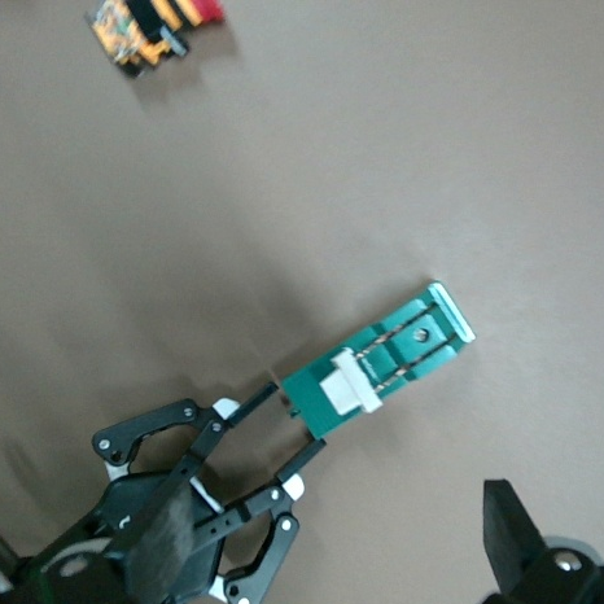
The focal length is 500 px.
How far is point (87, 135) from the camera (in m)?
0.333
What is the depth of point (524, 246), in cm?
33.6
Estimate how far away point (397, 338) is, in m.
0.291
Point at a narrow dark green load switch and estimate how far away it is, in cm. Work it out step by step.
Position in the image: (401, 349)
Opposite edges: (297, 415), (459, 311)
Size in pixels = √((459 - 297)² + (415 - 311)²) = 193 px
True size ≈ 12.0 cm
Depth = focal length × true size / size in pixels = 500 × 12.0 / 193 = 31.1 cm
